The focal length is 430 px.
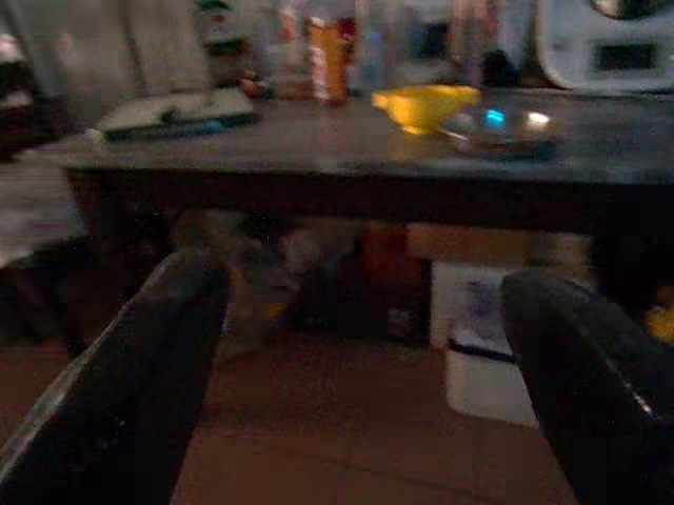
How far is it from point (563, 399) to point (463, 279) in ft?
3.27

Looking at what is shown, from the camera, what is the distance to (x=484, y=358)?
0.87 metres

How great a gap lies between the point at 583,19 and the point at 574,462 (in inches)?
36.07

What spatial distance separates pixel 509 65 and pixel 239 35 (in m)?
0.63

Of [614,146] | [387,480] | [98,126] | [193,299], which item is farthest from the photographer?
[387,480]

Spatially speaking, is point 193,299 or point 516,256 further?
point 516,256

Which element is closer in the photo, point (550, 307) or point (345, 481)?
point (550, 307)

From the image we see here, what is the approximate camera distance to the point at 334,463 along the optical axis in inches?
36.01

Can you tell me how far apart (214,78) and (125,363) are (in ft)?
3.71

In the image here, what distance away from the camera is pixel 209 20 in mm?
1003

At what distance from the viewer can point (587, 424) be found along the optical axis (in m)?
0.07

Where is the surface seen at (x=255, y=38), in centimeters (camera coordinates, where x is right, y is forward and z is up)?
(-21.2, 108.1, 53.9)

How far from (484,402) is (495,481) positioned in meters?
0.15

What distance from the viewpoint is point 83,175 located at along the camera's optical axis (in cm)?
67.8

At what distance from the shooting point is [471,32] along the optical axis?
2.878 feet

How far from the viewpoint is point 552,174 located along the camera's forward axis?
0.46 metres

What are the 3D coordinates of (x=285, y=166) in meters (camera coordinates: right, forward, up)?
(-0.067, 0.543, 0.107)

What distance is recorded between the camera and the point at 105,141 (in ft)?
2.32

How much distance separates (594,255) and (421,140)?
2.105ft

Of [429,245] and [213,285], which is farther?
[429,245]

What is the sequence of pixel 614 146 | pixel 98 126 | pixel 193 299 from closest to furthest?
pixel 193 299, pixel 614 146, pixel 98 126

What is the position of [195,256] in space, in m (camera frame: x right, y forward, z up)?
(-0.031, 0.092, -0.001)

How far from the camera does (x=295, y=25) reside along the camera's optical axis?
0.99 meters
